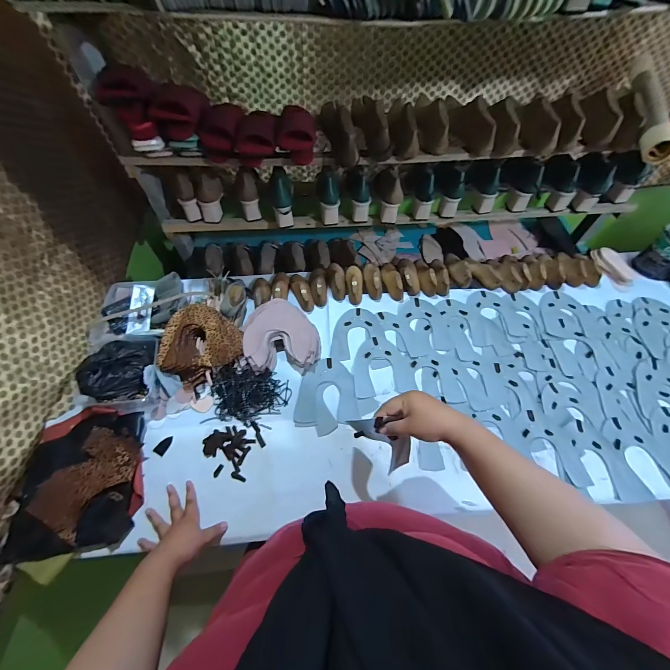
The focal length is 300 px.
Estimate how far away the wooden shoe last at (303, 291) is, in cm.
88.2
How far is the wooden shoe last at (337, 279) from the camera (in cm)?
91.0
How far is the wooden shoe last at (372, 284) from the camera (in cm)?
90.3
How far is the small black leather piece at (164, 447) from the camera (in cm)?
67.0
